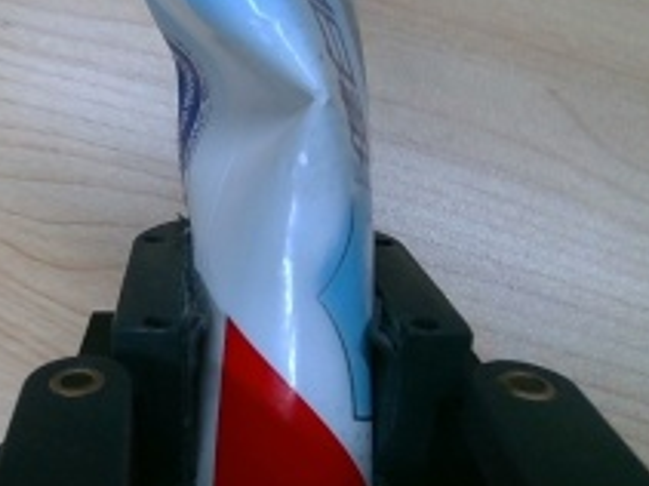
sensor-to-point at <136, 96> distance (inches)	6
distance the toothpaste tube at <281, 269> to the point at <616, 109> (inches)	4
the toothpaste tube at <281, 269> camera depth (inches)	3
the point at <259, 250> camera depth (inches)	3
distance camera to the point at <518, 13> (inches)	6
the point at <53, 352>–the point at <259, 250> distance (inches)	3
